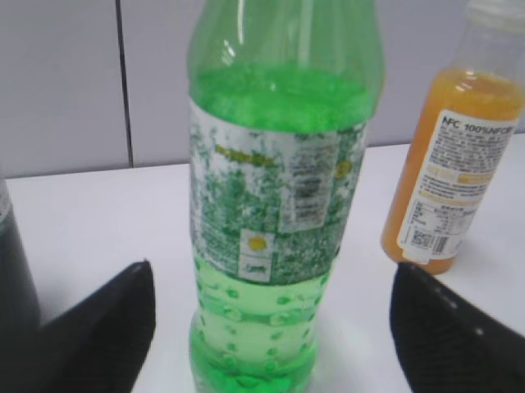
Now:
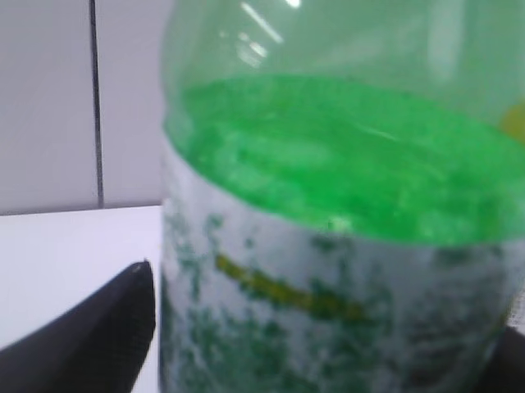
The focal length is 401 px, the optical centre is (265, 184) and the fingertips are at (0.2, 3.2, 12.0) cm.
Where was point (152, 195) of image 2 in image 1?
[167, 157]
